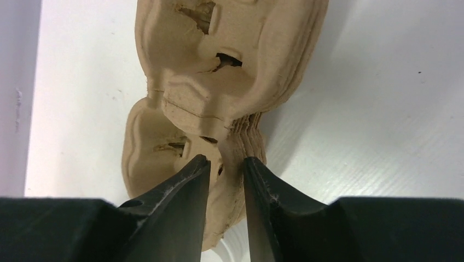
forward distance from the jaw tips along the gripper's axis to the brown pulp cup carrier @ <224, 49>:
60 mm
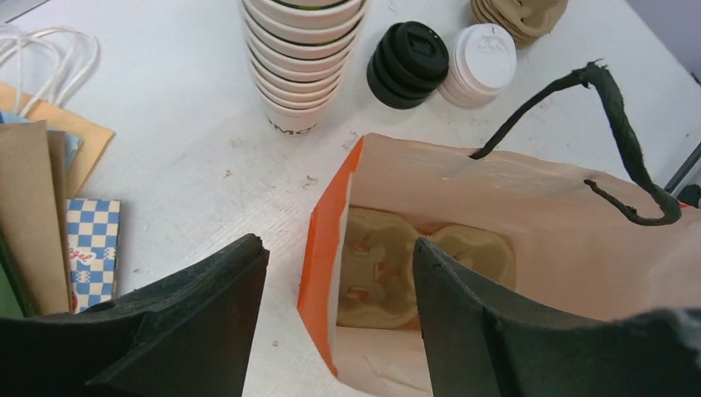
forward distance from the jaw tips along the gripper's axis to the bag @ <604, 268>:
56 mm
